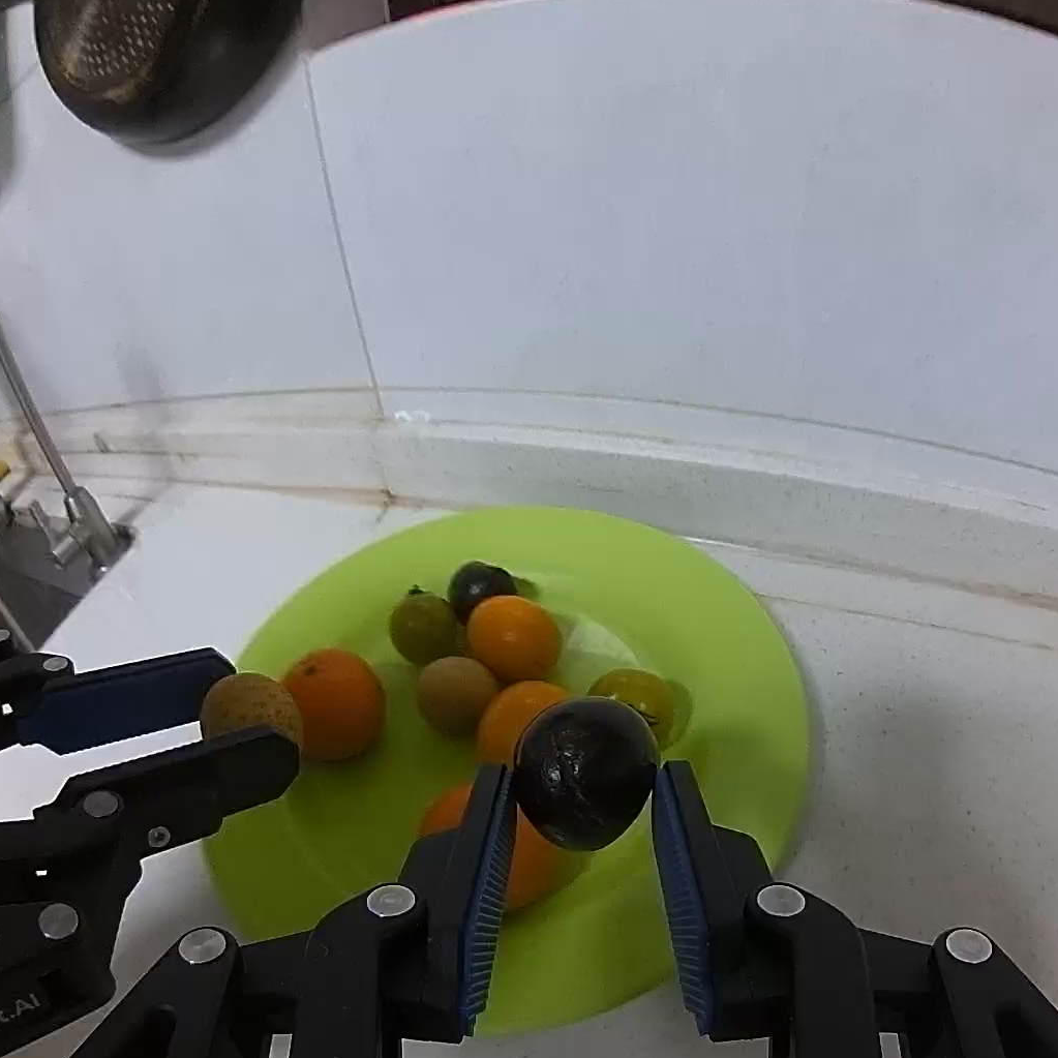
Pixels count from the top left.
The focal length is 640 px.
Would you mind estimating how wide the dark fruit located at <582, 782> is, in centimeters?
Answer: 2.8cm
Can you tell me which is farther away, the lime green plate located at <634, 595> or the dark fruit located at <582, 782>?
Answer: the lime green plate
